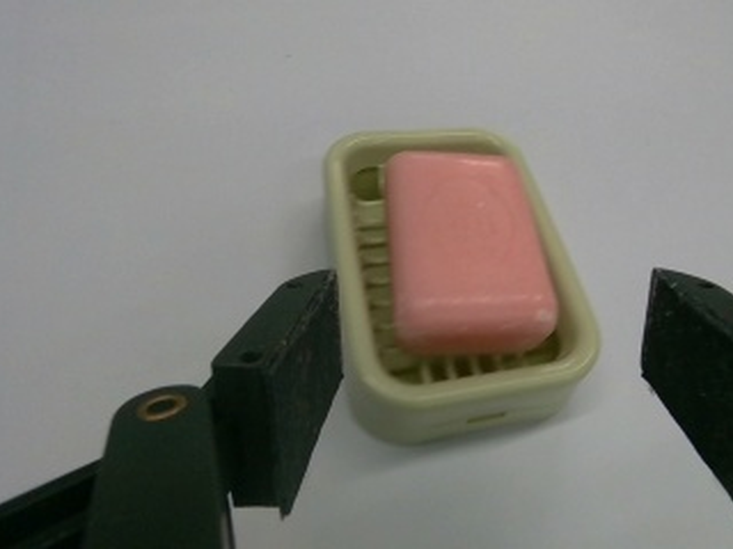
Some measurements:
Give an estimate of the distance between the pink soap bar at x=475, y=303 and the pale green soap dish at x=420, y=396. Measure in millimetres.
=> Estimated: 34 mm.
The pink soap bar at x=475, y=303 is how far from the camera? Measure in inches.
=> Around 6.3 in.
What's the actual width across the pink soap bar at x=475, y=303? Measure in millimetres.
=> Roughly 53 mm.
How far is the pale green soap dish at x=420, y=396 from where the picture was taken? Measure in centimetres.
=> 15.0 cm, roughly.
